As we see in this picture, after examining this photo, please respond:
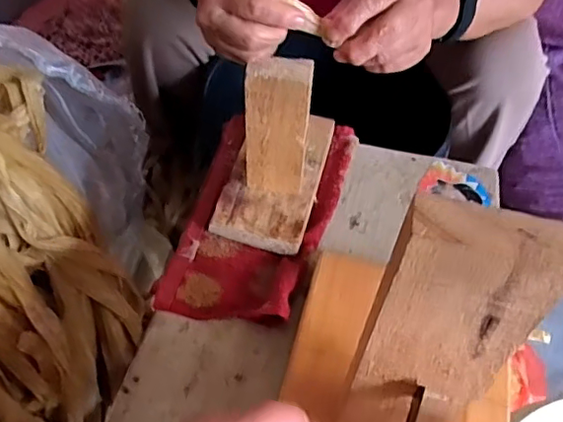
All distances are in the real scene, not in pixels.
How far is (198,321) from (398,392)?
0.545ft

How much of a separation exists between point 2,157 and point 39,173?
0.04m

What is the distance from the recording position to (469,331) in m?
0.23

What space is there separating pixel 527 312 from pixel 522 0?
498 millimetres

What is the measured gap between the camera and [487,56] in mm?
645

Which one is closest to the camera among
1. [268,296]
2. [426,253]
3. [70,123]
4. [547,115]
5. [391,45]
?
[426,253]

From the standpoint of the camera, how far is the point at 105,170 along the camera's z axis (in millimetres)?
669

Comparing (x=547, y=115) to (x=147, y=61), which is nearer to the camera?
(x=147, y=61)

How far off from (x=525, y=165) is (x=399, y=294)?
0.87 meters

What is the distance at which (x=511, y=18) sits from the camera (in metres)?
0.61

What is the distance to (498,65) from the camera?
649mm

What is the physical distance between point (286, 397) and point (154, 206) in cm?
57.5

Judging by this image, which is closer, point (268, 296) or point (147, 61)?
point (268, 296)

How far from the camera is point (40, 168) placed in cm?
52.8

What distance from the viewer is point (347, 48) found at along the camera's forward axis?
453 mm

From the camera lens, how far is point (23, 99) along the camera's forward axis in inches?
21.74

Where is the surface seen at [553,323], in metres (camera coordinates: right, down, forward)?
(0.455, 0.189, 0.958)

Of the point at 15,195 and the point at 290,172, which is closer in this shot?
the point at 290,172

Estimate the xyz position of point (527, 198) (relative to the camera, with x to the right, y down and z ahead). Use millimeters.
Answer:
(433, -22, 1011)

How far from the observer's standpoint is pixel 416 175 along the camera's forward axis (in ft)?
1.71

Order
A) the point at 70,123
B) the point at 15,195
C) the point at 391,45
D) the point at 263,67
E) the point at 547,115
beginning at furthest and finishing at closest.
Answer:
the point at 547,115, the point at 70,123, the point at 15,195, the point at 391,45, the point at 263,67

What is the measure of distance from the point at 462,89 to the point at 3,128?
0.50 meters

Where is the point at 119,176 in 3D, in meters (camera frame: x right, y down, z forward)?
(-0.191, -0.040, 0.675)
